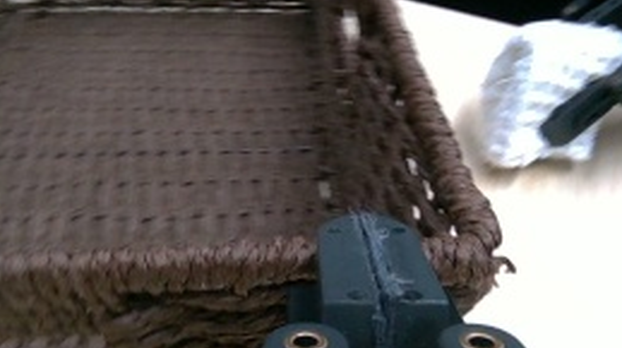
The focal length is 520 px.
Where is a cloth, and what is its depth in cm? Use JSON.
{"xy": [536, 90], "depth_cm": 29.6}
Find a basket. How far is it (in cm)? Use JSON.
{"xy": [106, 284], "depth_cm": 9.9}
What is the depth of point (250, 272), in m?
0.11
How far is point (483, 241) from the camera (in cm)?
12.3
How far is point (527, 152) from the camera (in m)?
0.32
